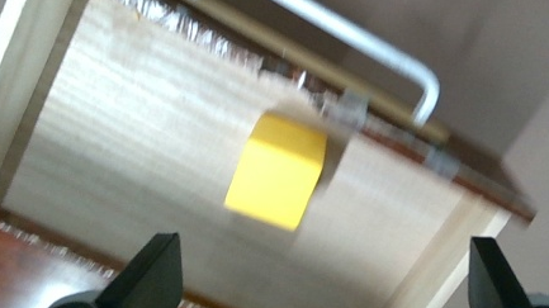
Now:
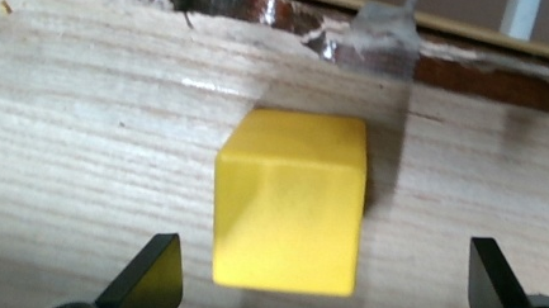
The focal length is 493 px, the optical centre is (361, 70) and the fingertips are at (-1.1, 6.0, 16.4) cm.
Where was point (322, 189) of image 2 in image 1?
[297, 170]
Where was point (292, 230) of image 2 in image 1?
[275, 187]
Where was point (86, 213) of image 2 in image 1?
[144, 144]
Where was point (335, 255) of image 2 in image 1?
[293, 206]
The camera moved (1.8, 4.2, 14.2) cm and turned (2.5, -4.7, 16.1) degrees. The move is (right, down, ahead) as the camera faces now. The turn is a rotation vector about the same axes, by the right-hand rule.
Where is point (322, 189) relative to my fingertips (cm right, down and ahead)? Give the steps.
Match in image 1: (297, 170)
Lens distortion: small
Without the rotation = (297, 170) rotated by (-2.5, 4.7, -16.1) degrees = (370, 200)
Parallax in x = 370 − 322 = 48 px
Pixels from centre = 370 − 361 = 9 px
Depth = (focal length × move right − pixels from centre × move ahead) / parallax = (493 × 1.8 − 9 × 14.2) / 48 = (887.4 − 127.8) / 48 = 759.6 / 48 = 15.8 cm
Right of the camera = (x − centre x) × depth / focal length = (322 − 361) × 15.8 / 493 = -1.2 cm
Down from the camera = (y − centre y) × depth / focal length = (189 − 70) × 15.8 / 493 = 3.8 cm
From the fingertips = (right, down, depth) − fingertips = (-1.2, 3.8, 15.8) − (-1.1, 6.0, 16.4) = (-0.1, -2.2, -0.6) cm
Would closing now pinch that exact spot? no
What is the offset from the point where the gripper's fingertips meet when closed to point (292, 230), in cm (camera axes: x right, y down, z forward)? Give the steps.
Match in image 1: (275, 187)
Lens distortion: small
Without the rotation = (275, 187) rotated by (-2.5, 4.7, -16.1) degrees = (354, 222)
Parallax in x = 354 − 292 = 62 px
Pixels from centre = 354 − 361 = -7 px
Depth = (focal length × move right − pixels from centre × move ahead) / parallax = (493 × 1.8 − (-7) × 14.2) / 62 = (887.4 − (-99.4)) / 62 = 986.8 / 62 = 15.9 cm
Right of the camera = (x − centre x) × depth / focal length = (292 − 361) × 15.9 / 493 = -2.2 cm
Down from the camera = (y − centre y) × depth / focal length = (230 − 70) × 15.9 / 493 = 5.2 cm
From the fingertips = (right, down, depth) − fingertips = (-2.2, 5.2, 15.9) − (-1.1, 6.0, 16.4) = (-1.1, -0.8, -0.5) cm
Would closing now pinch that exact spot? yes
